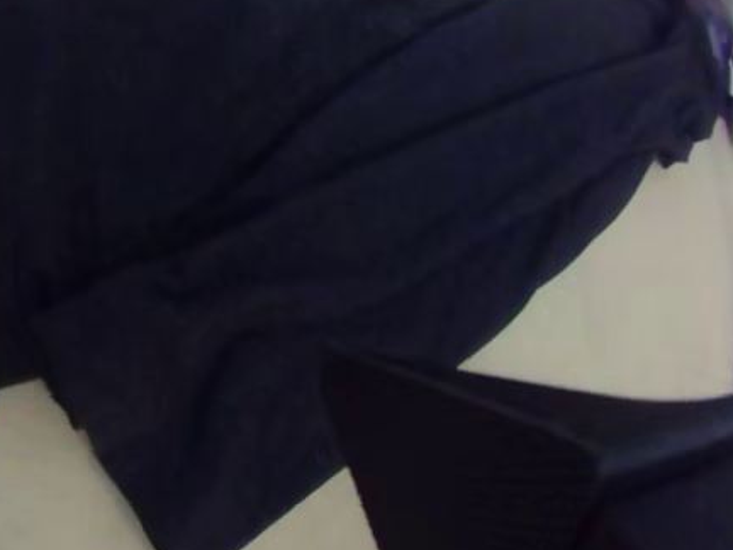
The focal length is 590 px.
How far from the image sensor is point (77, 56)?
174 mm

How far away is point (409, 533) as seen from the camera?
86mm

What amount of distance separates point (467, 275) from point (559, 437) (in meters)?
0.243

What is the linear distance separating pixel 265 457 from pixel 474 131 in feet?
0.605

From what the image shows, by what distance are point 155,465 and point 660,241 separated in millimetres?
449

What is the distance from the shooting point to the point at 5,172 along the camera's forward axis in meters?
0.162

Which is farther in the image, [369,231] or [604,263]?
[604,263]

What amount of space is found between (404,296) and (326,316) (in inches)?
1.78

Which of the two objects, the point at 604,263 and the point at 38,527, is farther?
the point at 604,263

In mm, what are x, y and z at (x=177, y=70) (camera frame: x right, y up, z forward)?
(-67, 76, 199)

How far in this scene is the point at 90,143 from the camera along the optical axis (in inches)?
7.08

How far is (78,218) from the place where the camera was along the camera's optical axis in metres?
0.179

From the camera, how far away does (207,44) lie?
20.6 cm

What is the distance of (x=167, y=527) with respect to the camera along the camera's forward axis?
200 millimetres

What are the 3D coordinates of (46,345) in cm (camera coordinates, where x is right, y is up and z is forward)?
(-10.4, -2.6, 17.3)

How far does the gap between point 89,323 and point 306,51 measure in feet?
0.460

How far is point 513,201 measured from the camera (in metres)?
0.319

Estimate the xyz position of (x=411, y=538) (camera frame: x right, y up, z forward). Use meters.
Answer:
(0.010, -0.041, 0.086)

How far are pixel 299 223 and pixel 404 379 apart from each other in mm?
149

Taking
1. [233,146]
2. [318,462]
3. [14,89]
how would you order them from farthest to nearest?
[318,462] → [233,146] → [14,89]

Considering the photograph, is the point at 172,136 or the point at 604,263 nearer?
the point at 172,136

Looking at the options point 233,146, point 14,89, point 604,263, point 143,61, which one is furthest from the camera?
point 604,263

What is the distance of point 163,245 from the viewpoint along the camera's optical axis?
199mm
